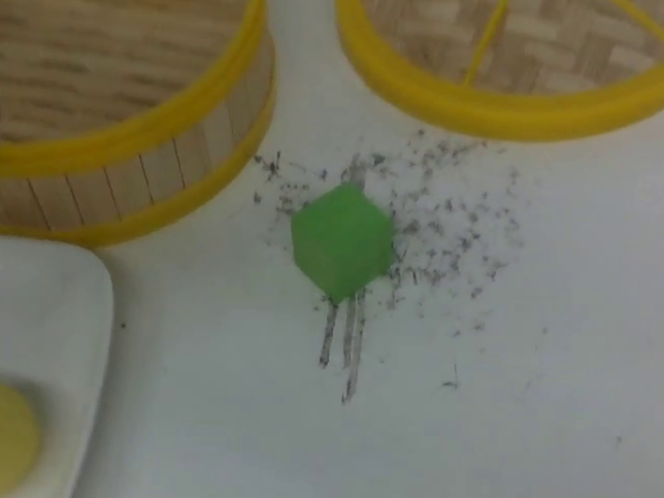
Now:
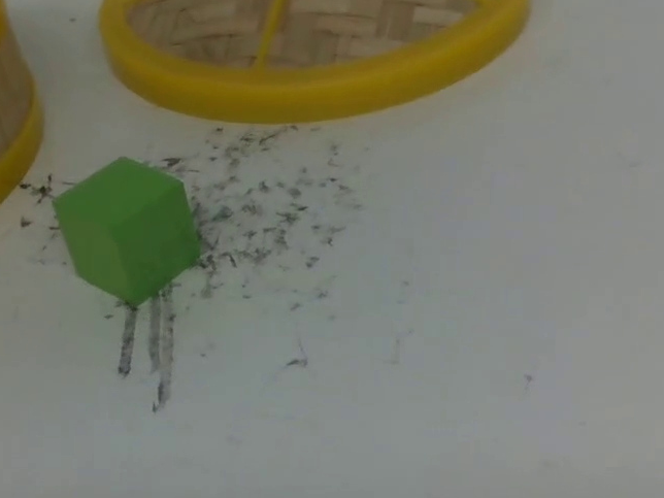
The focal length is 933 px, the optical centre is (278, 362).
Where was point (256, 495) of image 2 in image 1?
[405, 487]
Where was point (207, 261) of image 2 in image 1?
[395, 272]
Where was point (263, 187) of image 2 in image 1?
[448, 205]
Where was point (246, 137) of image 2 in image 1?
[443, 146]
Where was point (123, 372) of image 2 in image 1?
[323, 363]
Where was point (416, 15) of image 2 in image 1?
[612, 55]
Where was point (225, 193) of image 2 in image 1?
[417, 205]
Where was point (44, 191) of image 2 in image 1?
[273, 168]
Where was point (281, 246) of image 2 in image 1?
[454, 271]
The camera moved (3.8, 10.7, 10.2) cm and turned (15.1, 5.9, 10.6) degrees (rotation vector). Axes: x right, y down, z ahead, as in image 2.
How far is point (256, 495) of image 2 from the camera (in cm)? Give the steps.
Same point in image 1: (405, 487)
Lens distortion: small
With the camera's turn undone = (405, 487) rotated by (-15.1, -5.9, -10.6) degrees = (359, 730)
Parallax in y = 730 − 495 = 235 px
Pixels from centre = 730 − 362 = 368 px
Depth = (focal length × move down − pixels from centre × move ahead) / parallax = (933 × 10.7 − 368 × 10.2) / 235 = (9983.1 − 3753.6) / 235 = 6229.5 / 235 = 26.5 cm
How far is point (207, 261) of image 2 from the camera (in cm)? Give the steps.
Same point in image 1: (395, 272)
Lens distortion: small
With the camera's turn undone = (395, 272) rotated by (-15.1, -5.9, -10.6) degrees = (303, 507)
Parallax in y = 507 − 261 = 246 px
Pixels from centre = 507 − 362 = 145 px
Depth = (focal length × move down − pixels from centre × move ahead) / parallax = (933 × 10.7 − 145 × 10.2) / 246 = (9983.1 − 1479) / 246 = 8504.1 / 246 = 34.6 cm
